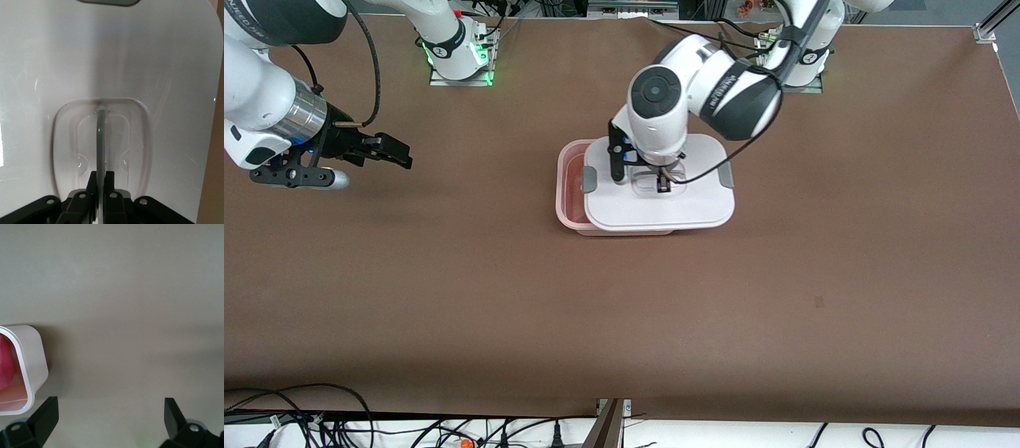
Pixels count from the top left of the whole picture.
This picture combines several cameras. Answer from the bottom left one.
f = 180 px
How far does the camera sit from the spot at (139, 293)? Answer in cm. Close to 50.1 cm.
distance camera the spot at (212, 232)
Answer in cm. It's 43.7 cm away.
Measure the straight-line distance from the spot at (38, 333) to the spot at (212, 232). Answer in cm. Estimated: 55.5 cm.
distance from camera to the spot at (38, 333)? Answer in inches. Around 22.3 in.
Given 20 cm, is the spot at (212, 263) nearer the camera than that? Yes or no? No.
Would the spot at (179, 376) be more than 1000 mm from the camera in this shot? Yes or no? No.
